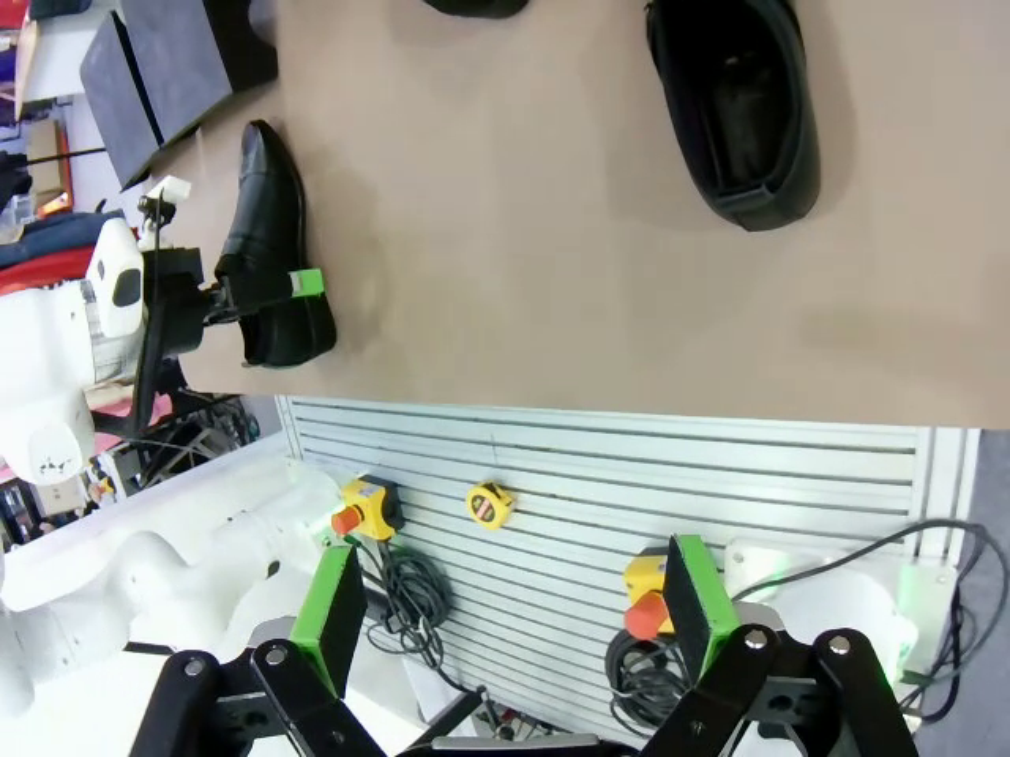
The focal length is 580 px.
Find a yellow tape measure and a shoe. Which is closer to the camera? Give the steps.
Yellow tape measure: at (490, 503), depth ≈ 72.3 cm
Shoe: at (292, 331), depth ≈ 55.3 cm
Depths: 55.3 < 72.3
Closer to the camera: shoe
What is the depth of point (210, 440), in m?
3.143
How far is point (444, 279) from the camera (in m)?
0.483
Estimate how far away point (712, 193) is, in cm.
25.3
